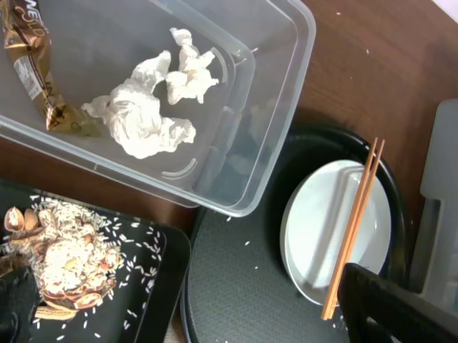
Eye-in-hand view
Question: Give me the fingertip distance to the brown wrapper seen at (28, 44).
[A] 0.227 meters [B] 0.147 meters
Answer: [A] 0.227 meters

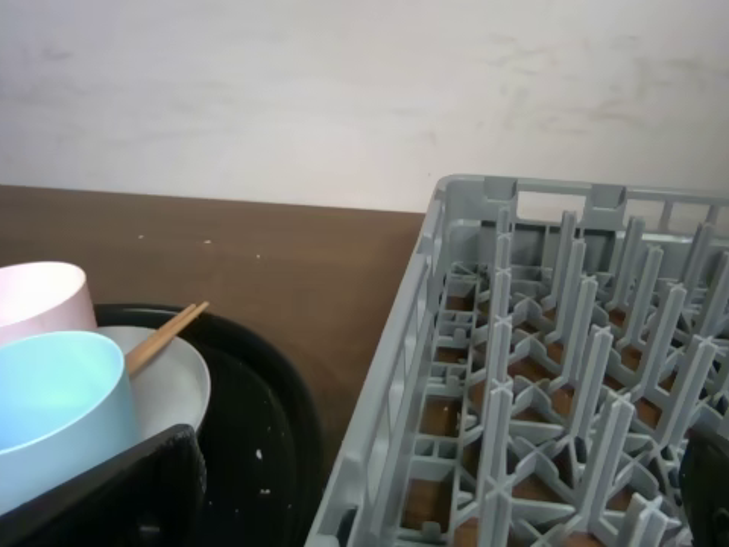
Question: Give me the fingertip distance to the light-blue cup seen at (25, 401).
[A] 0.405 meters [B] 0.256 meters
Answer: [B] 0.256 meters

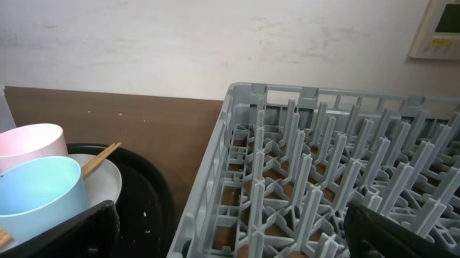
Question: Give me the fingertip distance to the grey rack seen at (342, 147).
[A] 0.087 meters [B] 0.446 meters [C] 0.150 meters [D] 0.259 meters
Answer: [D] 0.259 meters

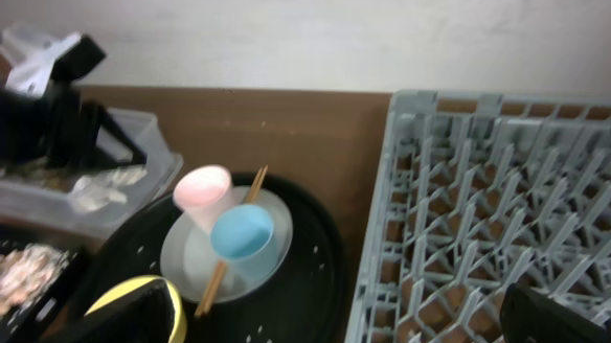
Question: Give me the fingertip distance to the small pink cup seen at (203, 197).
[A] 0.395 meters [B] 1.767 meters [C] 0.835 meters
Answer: [A] 0.395 meters

